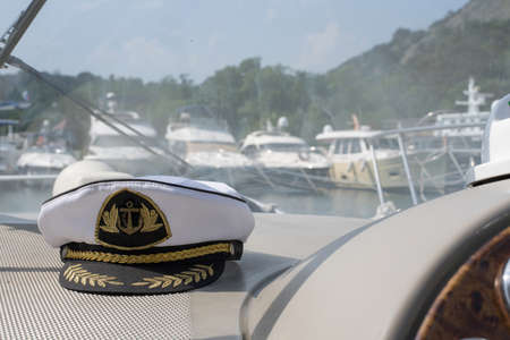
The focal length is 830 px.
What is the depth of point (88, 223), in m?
1.00
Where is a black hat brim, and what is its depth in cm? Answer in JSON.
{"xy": [138, 277], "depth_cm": 92.8}
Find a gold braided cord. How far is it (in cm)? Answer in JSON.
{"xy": [147, 256], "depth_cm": 96.4}
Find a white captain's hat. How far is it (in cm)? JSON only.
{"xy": [146, 234], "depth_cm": 97.0}
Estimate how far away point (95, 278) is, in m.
0.92
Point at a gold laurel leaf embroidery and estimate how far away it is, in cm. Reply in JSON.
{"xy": [178, 278], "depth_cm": 93.7}
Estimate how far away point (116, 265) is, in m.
0.95
